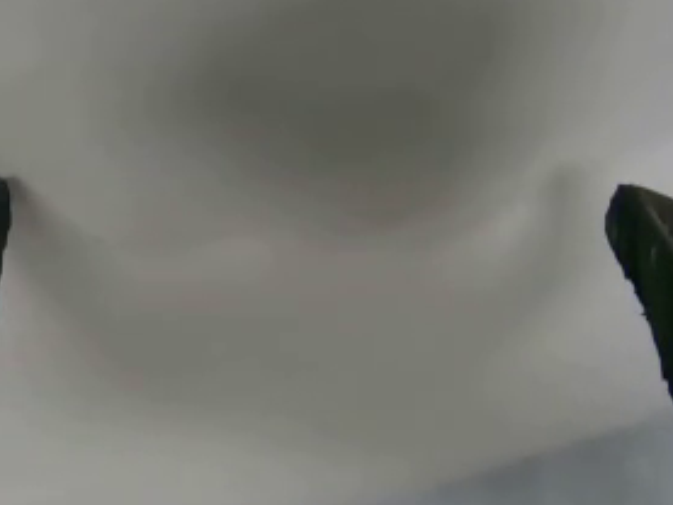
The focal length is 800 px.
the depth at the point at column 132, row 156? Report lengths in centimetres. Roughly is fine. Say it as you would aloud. seventeen centimetres
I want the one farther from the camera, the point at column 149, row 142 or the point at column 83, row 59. the point at column 149, row 142
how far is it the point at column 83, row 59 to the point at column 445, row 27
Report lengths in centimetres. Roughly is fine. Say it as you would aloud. seven centimetres
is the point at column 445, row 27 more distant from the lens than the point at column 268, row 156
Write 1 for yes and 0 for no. 0
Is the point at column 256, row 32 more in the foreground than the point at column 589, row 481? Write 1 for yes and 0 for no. 1
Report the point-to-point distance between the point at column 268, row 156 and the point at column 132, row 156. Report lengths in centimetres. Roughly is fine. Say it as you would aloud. three centimetres
